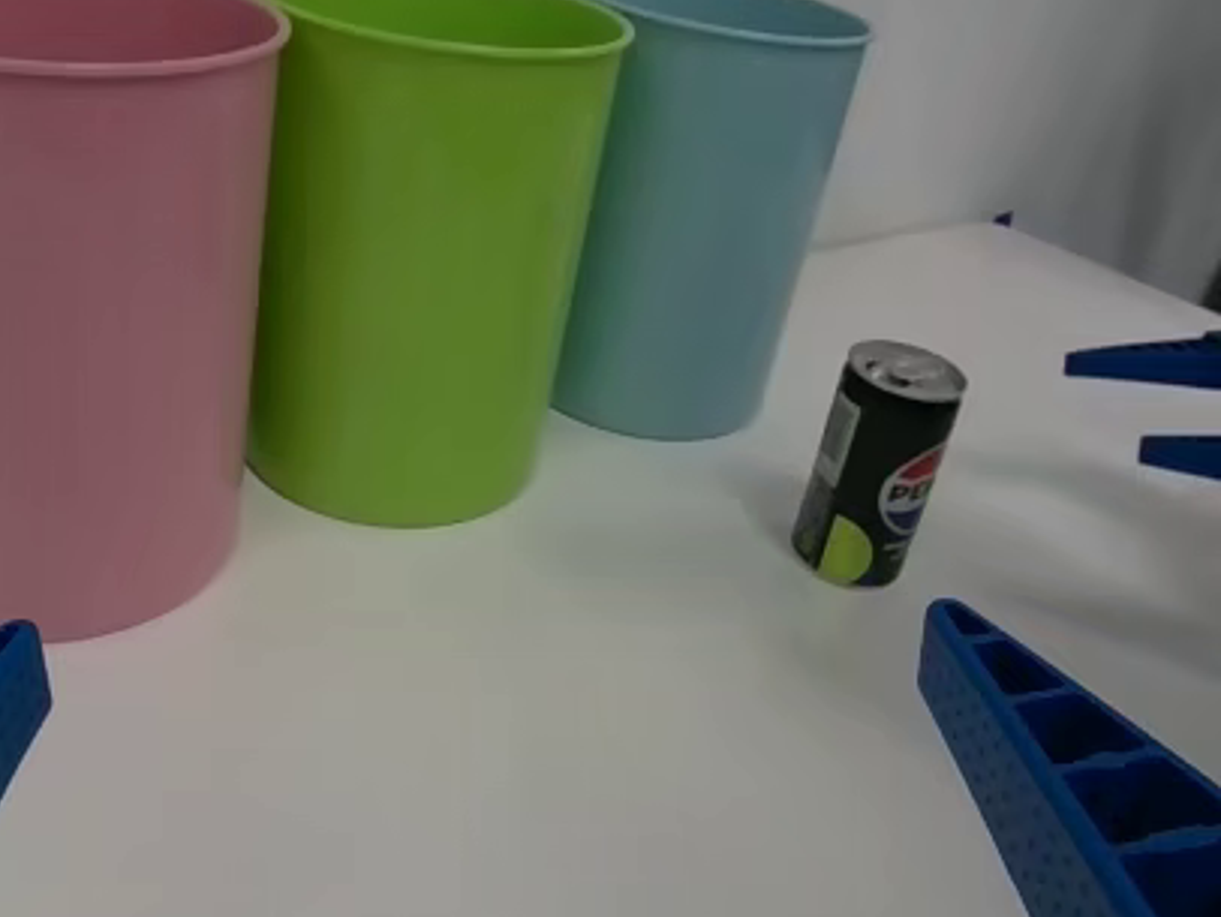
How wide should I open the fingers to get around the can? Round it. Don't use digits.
five centimetres
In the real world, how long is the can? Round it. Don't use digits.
eleven centimetres
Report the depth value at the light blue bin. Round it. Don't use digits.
fifty-five centimetres
